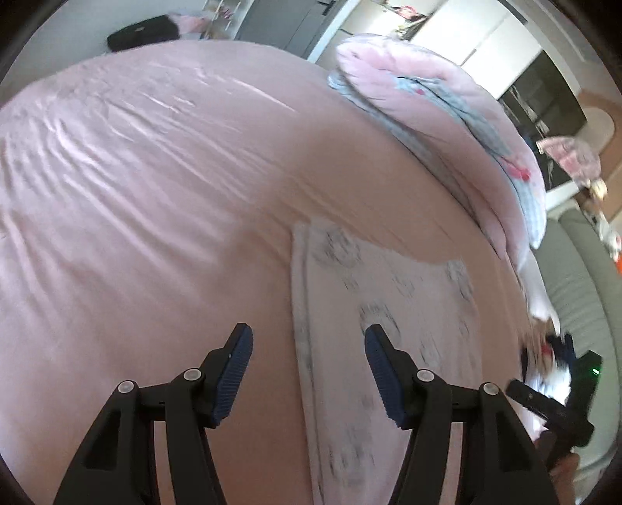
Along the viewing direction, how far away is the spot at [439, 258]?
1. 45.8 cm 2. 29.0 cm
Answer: 2.
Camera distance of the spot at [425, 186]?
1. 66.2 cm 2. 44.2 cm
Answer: 2.
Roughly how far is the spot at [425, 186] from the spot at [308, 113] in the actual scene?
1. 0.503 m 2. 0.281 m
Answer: 2.
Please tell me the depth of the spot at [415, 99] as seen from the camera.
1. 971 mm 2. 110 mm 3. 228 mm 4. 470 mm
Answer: 4.
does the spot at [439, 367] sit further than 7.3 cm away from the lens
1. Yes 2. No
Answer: 1.
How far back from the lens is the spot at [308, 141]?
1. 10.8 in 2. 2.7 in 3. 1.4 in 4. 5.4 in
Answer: 1.
